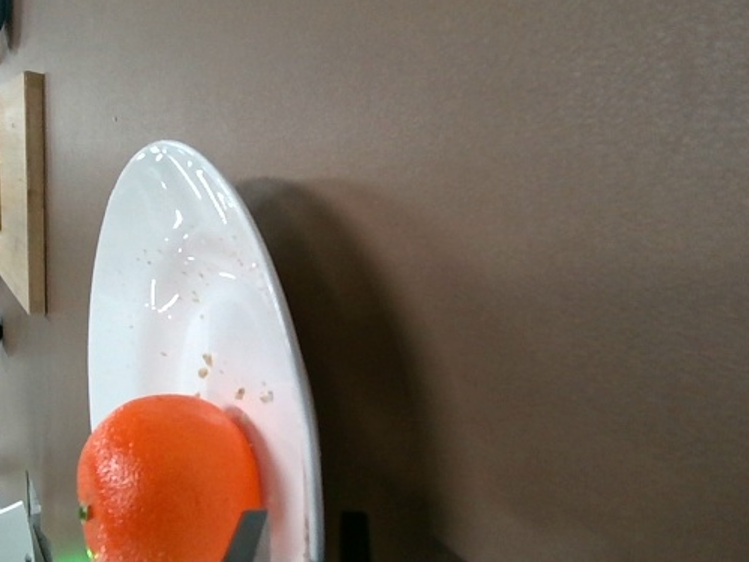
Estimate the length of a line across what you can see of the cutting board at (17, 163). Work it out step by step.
Actual size ≈ 23.3 cm
Edges: (17, 77), (19, 302)
Apparent size = √((19 - 17)² + (302 - 77)²) = 225 px
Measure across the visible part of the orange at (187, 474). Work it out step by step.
Actual size ≈ 6.2 cm
Edges: (83, 526), (249, 445)
Apparent size = √((249 - 83)² + (526 - 445)²) = 185 px
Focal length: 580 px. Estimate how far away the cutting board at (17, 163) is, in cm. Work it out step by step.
Distance from the camera = focal length · actual size / apparent size = 580 · 23.3 / 225 = 60.1 cm
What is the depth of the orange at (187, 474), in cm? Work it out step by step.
Distance from the camera = focal length · actual size / apparent size = 580 · 6.2 / 185 = 19.4 cm
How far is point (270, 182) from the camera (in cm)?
21.7
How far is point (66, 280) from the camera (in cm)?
51.5
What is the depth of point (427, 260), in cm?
15.4
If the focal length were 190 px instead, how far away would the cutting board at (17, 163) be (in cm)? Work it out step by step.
Distance from the camera = focal length · actual size / apparent size = 190 · 23.3 / 225 = 19.7 cm
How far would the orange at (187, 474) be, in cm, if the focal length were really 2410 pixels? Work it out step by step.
Distance from the camera = focal length · actual size / apparent size = 2410 · 6.2 / 185 = 80.8 cm
